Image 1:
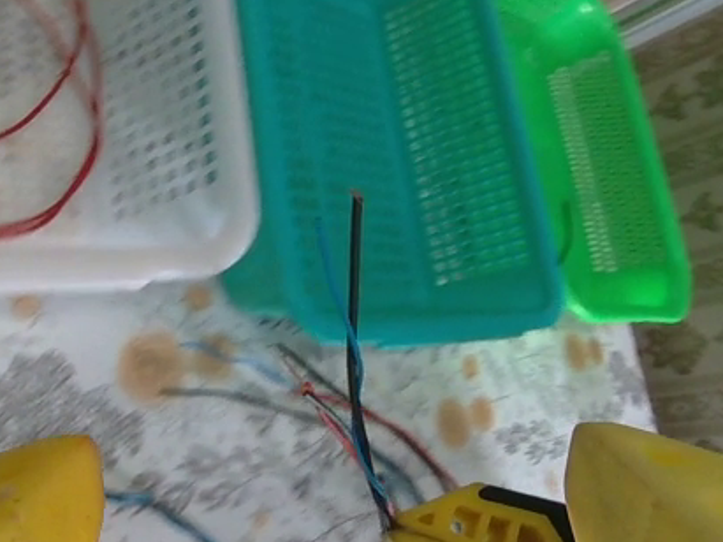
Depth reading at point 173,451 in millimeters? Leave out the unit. 385
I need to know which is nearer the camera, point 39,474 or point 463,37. point 39,474
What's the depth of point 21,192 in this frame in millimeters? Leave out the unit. 351
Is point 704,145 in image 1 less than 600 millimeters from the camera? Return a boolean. false
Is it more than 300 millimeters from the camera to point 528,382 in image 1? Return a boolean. true
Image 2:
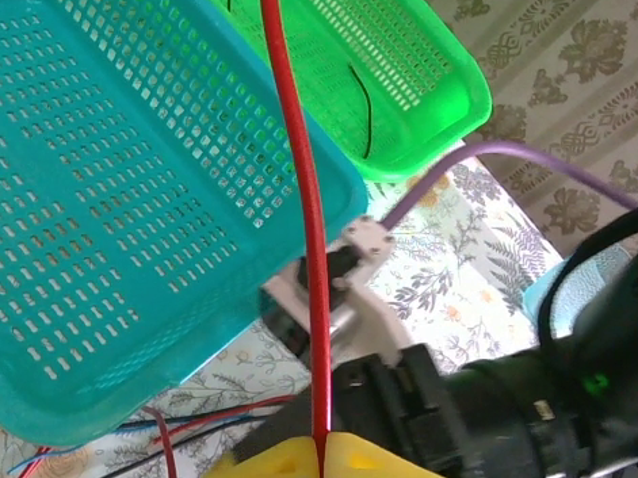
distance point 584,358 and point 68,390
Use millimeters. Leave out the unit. 278
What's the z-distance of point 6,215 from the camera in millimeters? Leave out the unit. 340
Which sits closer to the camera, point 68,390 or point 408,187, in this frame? point 68,390
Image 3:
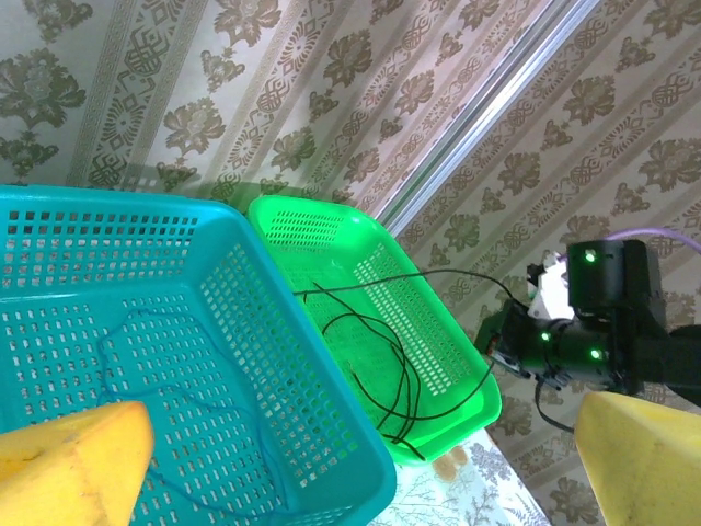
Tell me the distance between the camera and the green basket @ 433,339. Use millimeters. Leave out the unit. 630
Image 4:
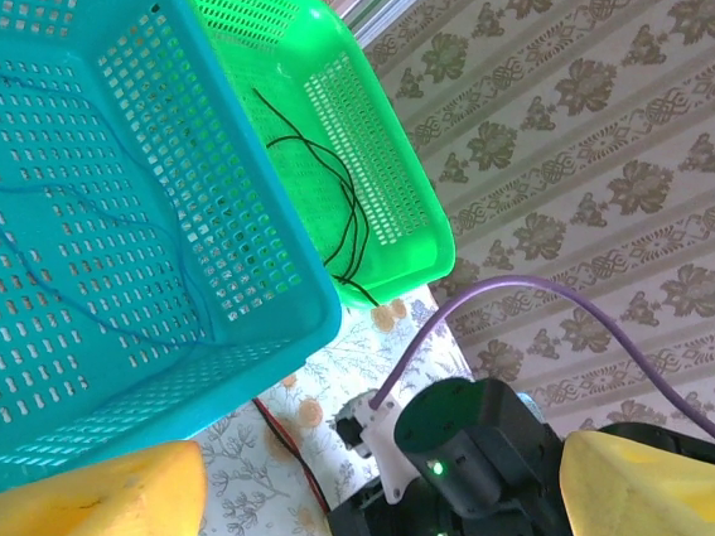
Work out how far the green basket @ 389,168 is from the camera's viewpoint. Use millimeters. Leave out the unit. 621
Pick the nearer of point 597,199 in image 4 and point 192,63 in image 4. point 192,63 in image 4
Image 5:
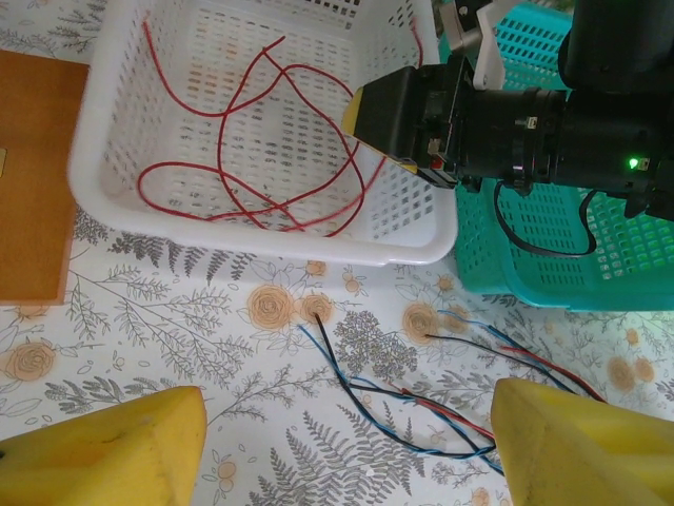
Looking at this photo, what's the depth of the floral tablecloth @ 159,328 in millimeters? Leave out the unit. 321
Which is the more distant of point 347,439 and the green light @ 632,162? point 347,439
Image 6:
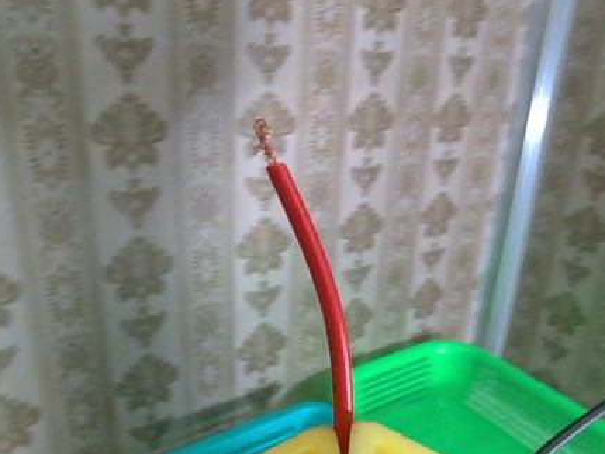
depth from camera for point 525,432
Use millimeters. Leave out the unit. 727
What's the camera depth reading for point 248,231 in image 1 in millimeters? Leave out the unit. 324
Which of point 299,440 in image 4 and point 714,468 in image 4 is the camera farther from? point 299,440 in image 4
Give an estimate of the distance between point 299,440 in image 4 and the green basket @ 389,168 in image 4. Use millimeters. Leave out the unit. 349
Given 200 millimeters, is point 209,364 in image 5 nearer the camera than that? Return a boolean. false
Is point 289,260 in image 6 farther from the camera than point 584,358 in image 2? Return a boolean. true
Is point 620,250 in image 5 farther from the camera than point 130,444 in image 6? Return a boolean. false
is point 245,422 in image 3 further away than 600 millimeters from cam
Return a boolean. false
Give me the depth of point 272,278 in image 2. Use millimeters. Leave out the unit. 224
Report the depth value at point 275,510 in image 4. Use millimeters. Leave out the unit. 383
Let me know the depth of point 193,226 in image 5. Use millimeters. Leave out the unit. 253
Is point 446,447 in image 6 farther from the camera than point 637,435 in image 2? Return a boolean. true
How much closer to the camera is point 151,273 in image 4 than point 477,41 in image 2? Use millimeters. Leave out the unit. 275
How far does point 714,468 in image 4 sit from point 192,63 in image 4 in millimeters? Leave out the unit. 415
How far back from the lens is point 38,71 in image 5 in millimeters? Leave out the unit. 339
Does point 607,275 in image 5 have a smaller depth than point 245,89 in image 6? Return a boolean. true
